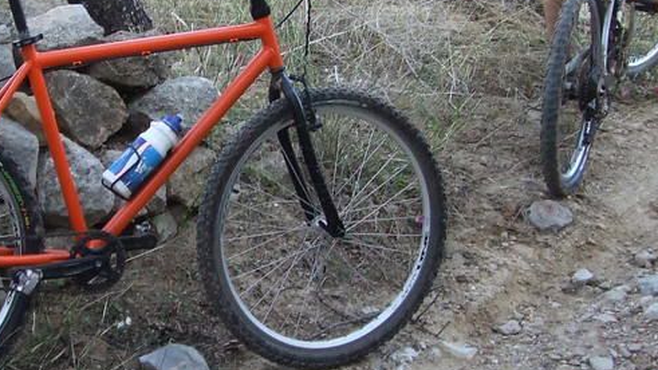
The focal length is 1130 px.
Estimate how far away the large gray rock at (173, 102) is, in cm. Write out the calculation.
Endpoints: (130, 104), (214, 100)
Real size ≈ 28.1 cm
Apparent size = √((214 − 130)² + (104 − 100)²) = 84 px
Distance from the camera = focal length × real size ÷ apparent size = 1130 × 28.1 ÷ 84 = 378.0 cm
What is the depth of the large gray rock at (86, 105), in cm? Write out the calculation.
Endpoints: (53, 71), (112, 137)
Real size ≈ 27.6 cm
Apparent size = √((112 − 53)² + (137 − 71)²) = 89 px
Distance from the camera = focal length × real size ÷ apparent size = 1130 × 27.6 ÷ 89 = 350.4 cm
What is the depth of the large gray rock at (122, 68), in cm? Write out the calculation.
Endpoints: (81, 69), (169, 68)
Real size ≈ 28.9 cm
Apparent size = √((169 − 81)² + (69 − 68)²) = 88 px
Distance from the camera = focal length × real size ÷ apparent size = 1130 × 28.9 ÷ 88 = 371.1 cm
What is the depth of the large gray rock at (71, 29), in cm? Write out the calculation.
Endpoints: (37, 44), (104, 31)
Real size ≈ 22.5 cm
Apparent size = √((104 − 37)² + (44 − 31)²) = 68 px
Distance from the camera = focal length × real size ÷ apparent size = 1130 × 22.5 ÷ 68 = 373.9 cm
